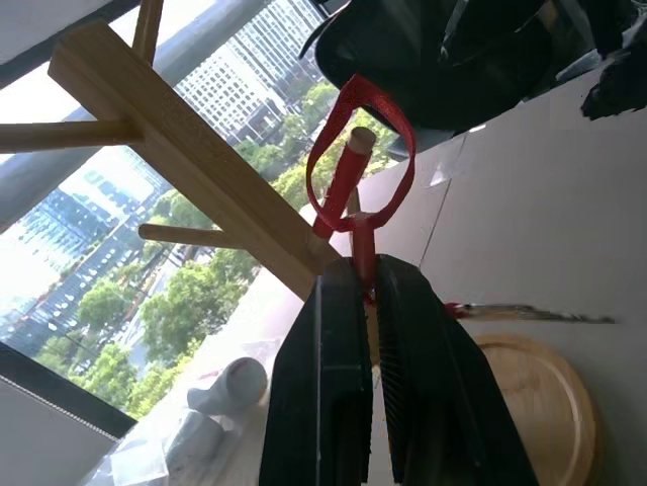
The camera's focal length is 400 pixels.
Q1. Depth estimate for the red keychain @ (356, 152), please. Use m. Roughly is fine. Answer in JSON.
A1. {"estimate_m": 0.10}

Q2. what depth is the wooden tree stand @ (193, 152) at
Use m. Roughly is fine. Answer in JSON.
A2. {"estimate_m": 0.16}

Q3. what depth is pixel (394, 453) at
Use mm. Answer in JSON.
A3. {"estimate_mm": 70}

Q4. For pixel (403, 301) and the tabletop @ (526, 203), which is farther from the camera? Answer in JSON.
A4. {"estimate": "tabletop @ (526, 203)"}

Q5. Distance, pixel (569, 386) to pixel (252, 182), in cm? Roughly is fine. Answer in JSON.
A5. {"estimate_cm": 20}

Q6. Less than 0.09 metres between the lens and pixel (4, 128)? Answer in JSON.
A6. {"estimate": false}

